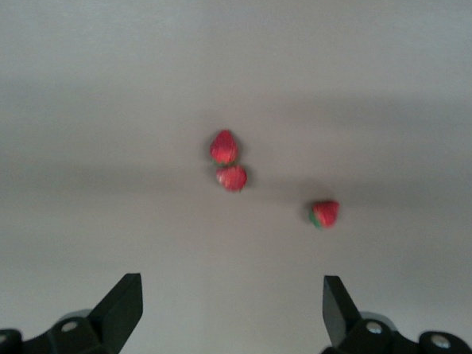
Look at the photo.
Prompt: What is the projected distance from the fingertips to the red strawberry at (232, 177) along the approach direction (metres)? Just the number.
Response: 0.186

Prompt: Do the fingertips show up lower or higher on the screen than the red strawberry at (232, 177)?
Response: lower

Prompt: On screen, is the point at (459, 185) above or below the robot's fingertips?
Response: above

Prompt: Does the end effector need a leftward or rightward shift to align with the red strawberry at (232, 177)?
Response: left

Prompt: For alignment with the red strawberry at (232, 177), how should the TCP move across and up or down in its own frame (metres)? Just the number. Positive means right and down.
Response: -0.014, -0.031

